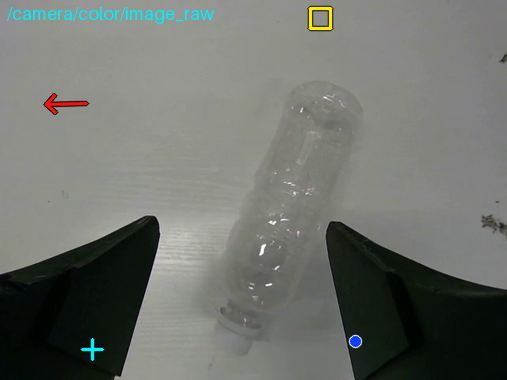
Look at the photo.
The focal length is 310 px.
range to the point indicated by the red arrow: 29.3 centimetres.
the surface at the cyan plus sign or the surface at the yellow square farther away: The surface at the yellow square.
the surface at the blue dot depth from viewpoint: 10.7 centimetres.
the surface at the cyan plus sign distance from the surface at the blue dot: 8.5 centimetres.
